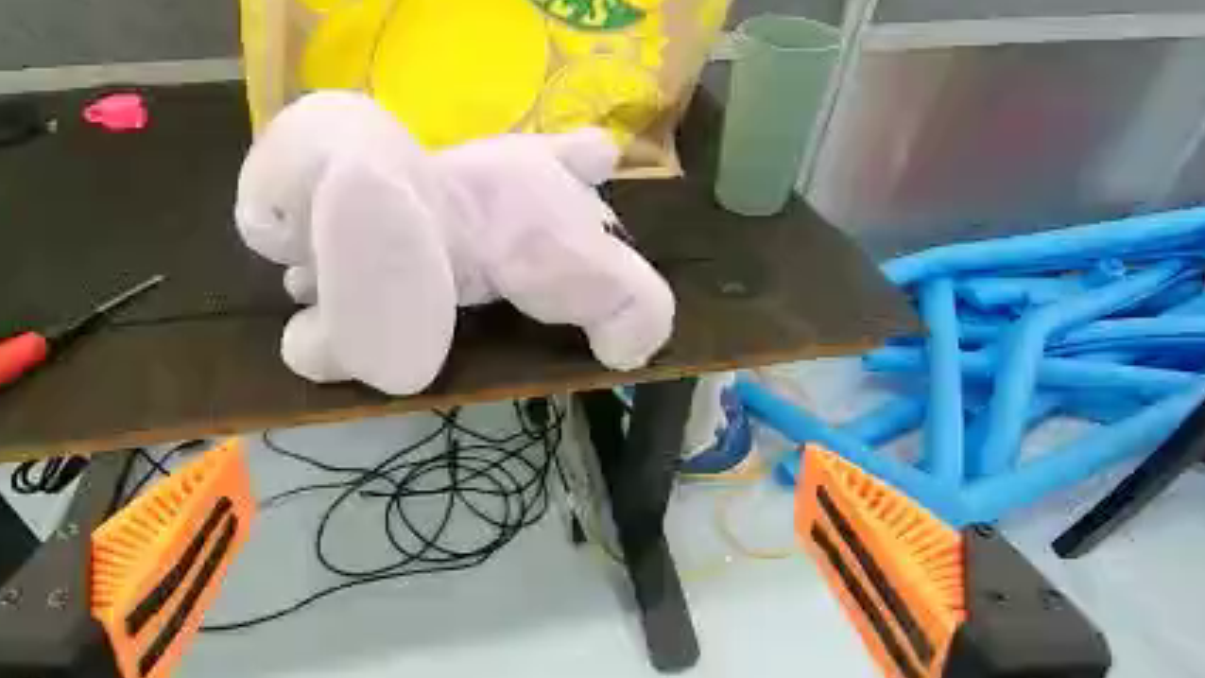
Going from the red screwdriver at (18, 358) to the lilac plush rabbit at (443, 251) in camera left/right, up/down and forward/back terms: 31.9 cm right, 7.3 cm up and 6.2 cm back.
Which way the red screwdriver at (18, 358) moves to reach the green cup at (775, 112), left or right in the image: right.
Vertical direction in the photo, the green cup at (775, 112) to the red screwdriver at (18, 358): down.
